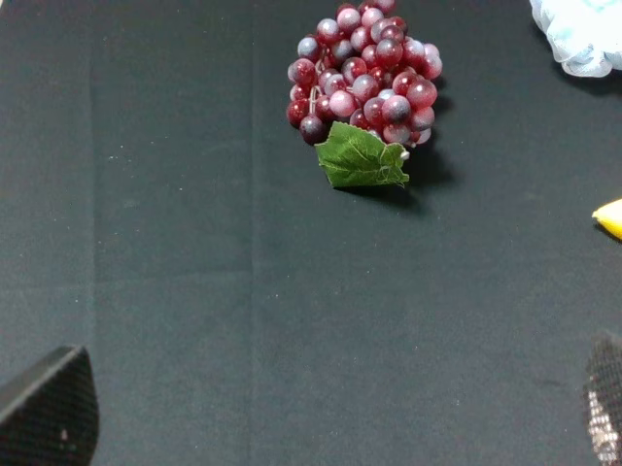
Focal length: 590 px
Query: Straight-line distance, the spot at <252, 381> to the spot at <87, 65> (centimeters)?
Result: 30.3 cm.
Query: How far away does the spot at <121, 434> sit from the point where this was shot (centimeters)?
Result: 34.2 cm.
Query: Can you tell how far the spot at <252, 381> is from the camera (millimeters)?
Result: 359 mm.
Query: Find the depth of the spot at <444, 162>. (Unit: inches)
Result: 17.6 in.
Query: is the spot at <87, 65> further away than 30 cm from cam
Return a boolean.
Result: True
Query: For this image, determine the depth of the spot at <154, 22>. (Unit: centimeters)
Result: 51.8 cm.
